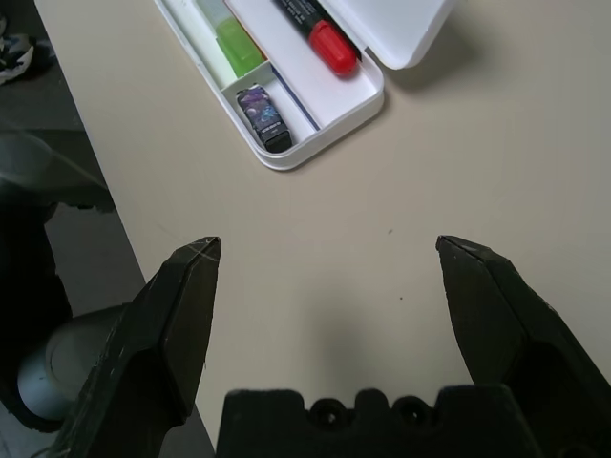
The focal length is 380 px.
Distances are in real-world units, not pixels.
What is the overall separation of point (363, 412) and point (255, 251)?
156 mm

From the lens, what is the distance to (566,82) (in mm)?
212

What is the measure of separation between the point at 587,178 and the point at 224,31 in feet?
0.728

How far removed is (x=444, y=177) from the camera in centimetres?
20.8

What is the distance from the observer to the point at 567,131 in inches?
8.05

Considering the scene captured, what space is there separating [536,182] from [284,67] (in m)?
0.162

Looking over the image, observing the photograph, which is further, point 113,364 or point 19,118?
point 19,118

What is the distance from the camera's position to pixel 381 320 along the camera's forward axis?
0.631 feet

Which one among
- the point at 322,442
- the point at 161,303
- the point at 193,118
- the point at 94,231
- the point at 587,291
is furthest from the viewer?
the point at 94,231

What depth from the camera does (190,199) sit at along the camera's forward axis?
226mm

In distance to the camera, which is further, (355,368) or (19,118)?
(19,118)

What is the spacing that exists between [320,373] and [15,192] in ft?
1.273

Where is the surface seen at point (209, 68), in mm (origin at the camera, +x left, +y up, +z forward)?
(60, 107, 249)

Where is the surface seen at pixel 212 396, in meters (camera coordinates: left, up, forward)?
(0.045, -0.087, 0.193)

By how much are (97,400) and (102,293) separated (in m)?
1.116

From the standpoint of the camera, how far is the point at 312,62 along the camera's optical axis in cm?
23.6

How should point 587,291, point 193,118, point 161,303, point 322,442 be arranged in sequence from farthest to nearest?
1. point 193,118
2. point 587,291
3. point 161,303
4. point 322,442

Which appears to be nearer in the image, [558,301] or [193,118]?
[558,301]

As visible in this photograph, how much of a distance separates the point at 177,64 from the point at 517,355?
26.0cm

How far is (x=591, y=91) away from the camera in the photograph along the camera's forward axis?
20.8 cm

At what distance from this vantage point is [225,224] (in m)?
0.218

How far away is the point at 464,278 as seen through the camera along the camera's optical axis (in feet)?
0.341

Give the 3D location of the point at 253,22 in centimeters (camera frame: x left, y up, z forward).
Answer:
(3.2, 13.9, 25.2)
